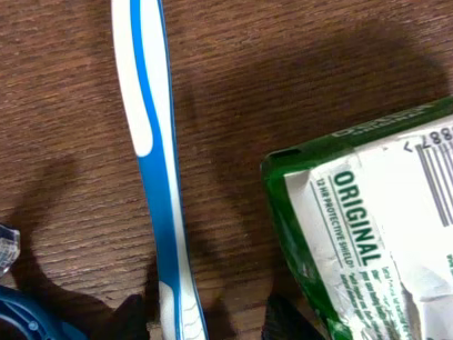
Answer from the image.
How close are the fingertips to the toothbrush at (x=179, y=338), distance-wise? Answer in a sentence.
Right now, the toothbrush at (x=179, y=338) is 0.9 cm from the gripper tips.
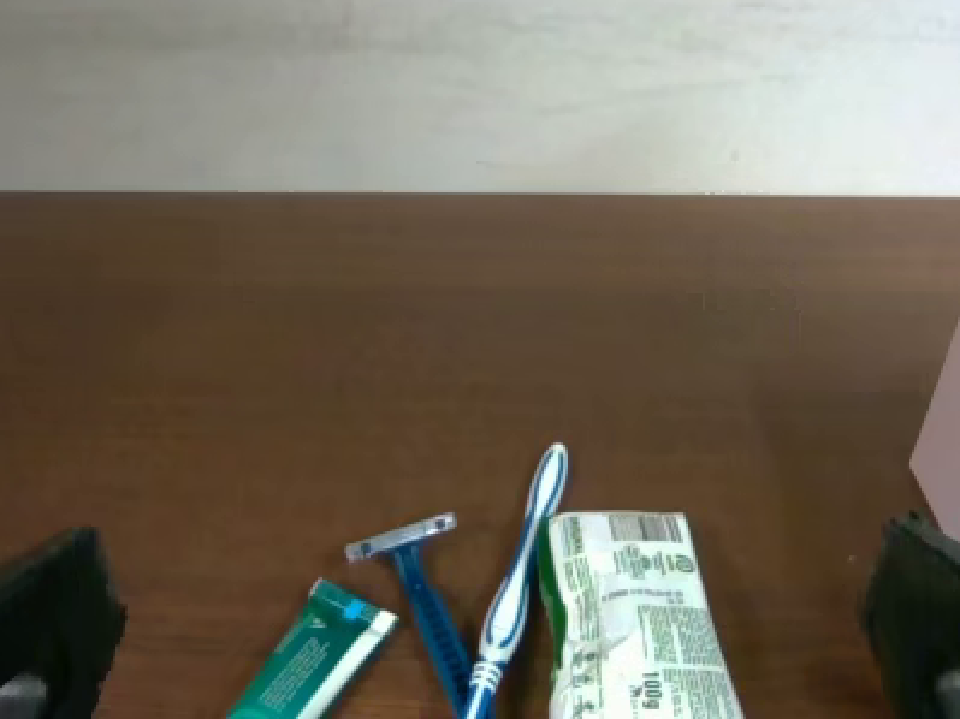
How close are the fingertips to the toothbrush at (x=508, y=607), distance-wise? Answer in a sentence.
Right now, the toothbrush at (x=508, y=607) is 20.0 cm from the gripper tips.
